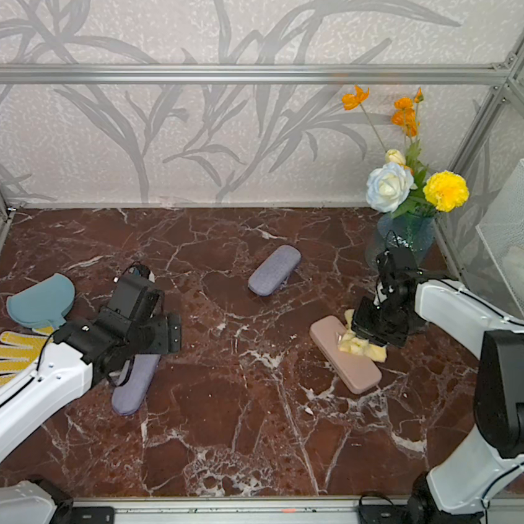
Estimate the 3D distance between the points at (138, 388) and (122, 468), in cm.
14.0
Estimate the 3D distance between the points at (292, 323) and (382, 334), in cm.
22.7
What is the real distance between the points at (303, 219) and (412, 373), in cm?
46.3
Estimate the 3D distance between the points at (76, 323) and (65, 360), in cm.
6.4
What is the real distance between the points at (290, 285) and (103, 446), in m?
0.534
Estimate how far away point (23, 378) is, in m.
0.510
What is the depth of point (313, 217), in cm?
121.7
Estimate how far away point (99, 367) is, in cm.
57.1
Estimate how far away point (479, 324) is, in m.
0.550
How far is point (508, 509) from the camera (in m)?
0.791
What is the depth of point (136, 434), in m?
0.854
